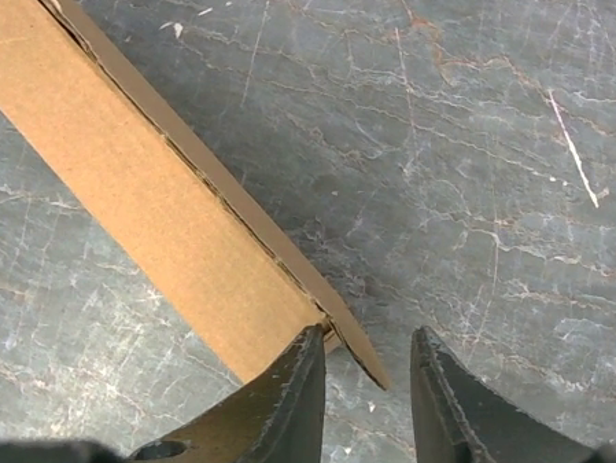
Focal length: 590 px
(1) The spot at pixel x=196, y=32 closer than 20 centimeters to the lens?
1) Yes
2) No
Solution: 2)
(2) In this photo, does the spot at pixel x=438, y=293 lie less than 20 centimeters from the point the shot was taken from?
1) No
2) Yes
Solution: 1)
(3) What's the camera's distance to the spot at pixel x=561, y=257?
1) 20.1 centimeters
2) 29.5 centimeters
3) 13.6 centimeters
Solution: 2)
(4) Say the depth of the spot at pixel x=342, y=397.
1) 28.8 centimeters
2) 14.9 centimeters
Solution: 1)
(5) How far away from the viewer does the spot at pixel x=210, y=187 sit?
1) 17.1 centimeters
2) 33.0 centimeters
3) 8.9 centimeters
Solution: 1)
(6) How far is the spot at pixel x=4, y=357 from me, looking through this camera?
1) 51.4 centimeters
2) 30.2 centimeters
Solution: 2)
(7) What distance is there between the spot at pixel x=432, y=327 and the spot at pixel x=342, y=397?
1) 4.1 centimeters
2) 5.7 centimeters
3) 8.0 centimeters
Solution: 2)
